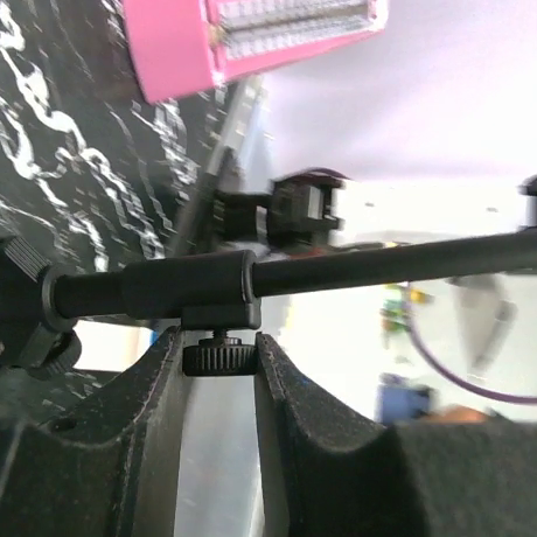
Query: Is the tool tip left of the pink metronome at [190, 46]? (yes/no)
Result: no
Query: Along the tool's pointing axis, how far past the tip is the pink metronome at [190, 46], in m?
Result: about 0.299 meters
